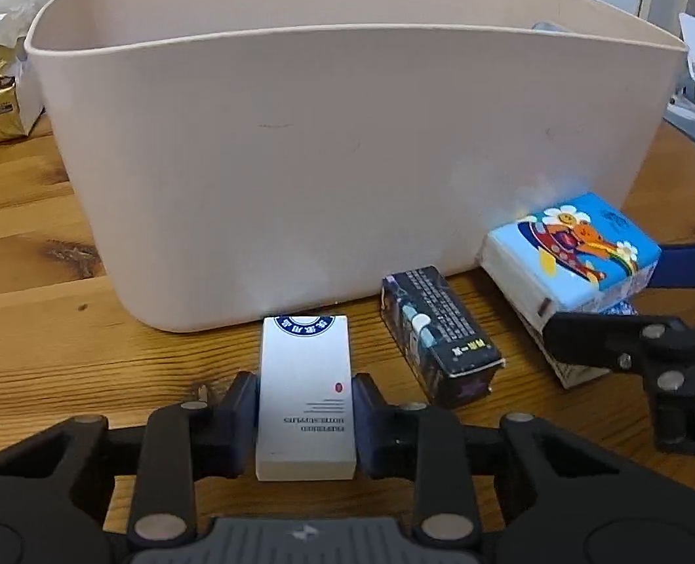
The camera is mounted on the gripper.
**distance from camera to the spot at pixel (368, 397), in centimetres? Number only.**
12.1

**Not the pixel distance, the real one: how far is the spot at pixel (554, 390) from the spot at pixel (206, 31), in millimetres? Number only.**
279

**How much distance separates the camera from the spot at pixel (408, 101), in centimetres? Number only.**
13.5

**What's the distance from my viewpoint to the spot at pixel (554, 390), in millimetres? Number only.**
182

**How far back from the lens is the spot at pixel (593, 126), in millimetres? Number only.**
178

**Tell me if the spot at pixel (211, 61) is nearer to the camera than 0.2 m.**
Yes.

